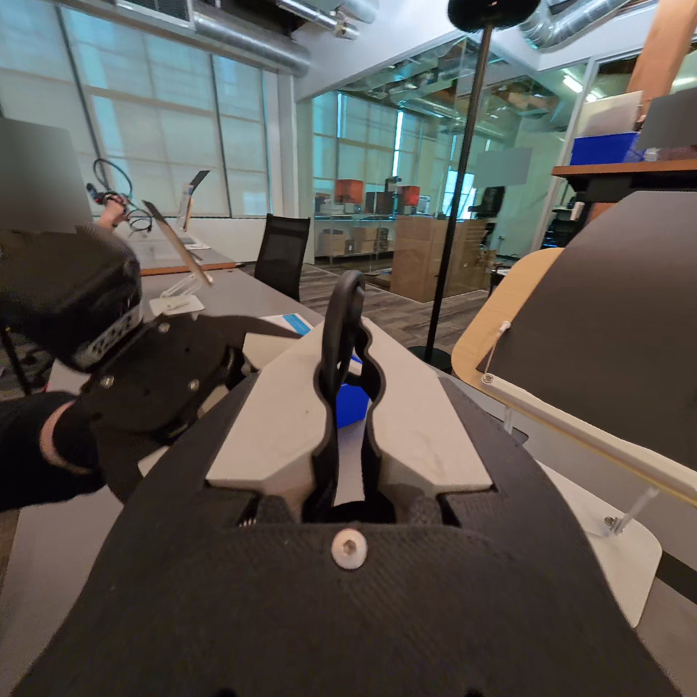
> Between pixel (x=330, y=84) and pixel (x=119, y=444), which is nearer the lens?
pixel (x=119, y=444)
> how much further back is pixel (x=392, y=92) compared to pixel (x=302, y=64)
2.4 feet
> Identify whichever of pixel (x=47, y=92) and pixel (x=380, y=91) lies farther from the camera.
pixel (x=380, y=91)
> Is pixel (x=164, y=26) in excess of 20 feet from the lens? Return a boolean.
false
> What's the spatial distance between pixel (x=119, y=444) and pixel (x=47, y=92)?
17.5 feet
